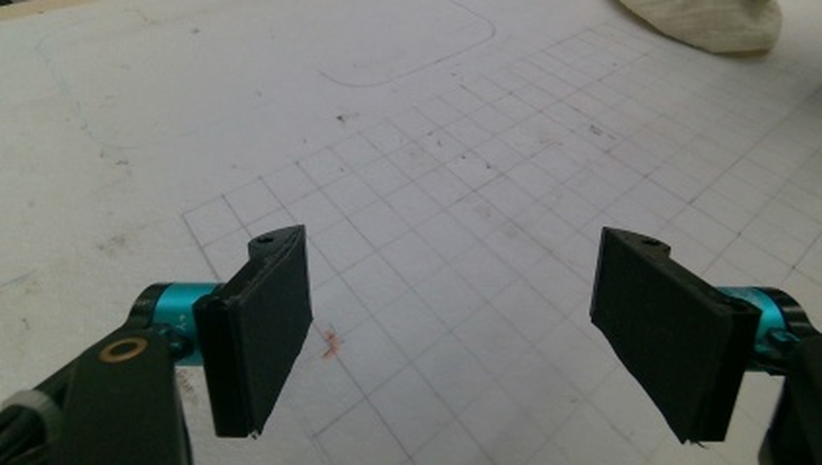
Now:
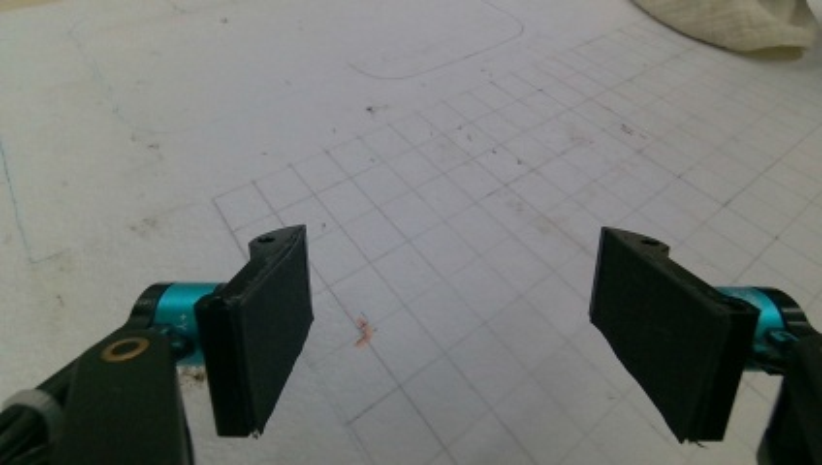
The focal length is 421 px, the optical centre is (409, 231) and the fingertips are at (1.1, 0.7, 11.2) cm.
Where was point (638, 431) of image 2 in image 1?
[600, 432]
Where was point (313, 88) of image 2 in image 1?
[283, 97]
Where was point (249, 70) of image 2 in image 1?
[220, 81]
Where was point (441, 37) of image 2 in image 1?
[412, 42]
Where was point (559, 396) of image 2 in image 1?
[523, 401]
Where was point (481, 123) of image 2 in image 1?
[451, 128]
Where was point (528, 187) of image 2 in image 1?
[496, 192]
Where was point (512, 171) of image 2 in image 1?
[481, 176]
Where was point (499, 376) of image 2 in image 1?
[464, 383]
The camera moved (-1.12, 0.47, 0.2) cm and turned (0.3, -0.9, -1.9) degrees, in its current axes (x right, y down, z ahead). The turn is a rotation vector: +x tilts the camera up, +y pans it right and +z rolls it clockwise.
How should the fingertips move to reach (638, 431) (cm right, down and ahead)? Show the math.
Same point in image 1: (600, 432)
Lens distortion: small
Without the rotation = (600, 432) rotated by (-0.3, 0.9, 1.9) degrees = (602, 443)
Disparity in x = 602 - 638 = -36 px
Pixels from centre = 602 - 409 = 193 px
Depth = (focal length * move right - pixels from centre * move ahead) / disparity = (421 * (-1.12) - 193 * 0.2) / (-36) = (-471.52 - 38.6) / (-36) = -510.12 / (-36) = 14.2 cm
Right of the camera = (x - centre x) * depth / focal length = (638 - 409) * 14.2 / 421 = 7.7 cm
Down from the camera = (y - centre y) * depth / focal length = (431 - 231) * 14.2 / 421 = 6.7 cm
Offset = (right, down, depth) - fingertips = (7.7, 6.7, 14.2) - (1.1, 0.7, 11.2) = (6.6, 6.0, 3.0) cm
Between the fingers? no
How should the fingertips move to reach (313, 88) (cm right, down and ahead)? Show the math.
Same point in image 1: (283, 97)
Lens distortion: small
Without the rotation = (283, 97) rotated by (-0.3, 0.9, 1.9) degrees = (295, 96)
Disparity in x = 295 - 313 = -18 px
Pixels from centre = 295 - 409 = -114 px
Depth = (focal length * move right - pixels from centre * move ahead) / disparity = (421 * (-1.12) - (-114) * 0.2) / (-18) = (-471.52 - (-22.8)) / (-18) = -448.72 / (-18) = 24.9 cm
Right of the camera = (x - centre x) * depth / focal length = (313 - 409) * 24.9 / 421 = -5.7 cm
Down from the camera = (y - centre y) * depth / focal length = (88 - 231) * 24.9 / 421 = -8.5 cm
Offset = (right, down, depth) - fingertips = (-5.7, -8.5, 24.9) - (1.1, 0.7, 11.2) = (-6.8, -9.2, 13.7) cm
Between the fingers? no
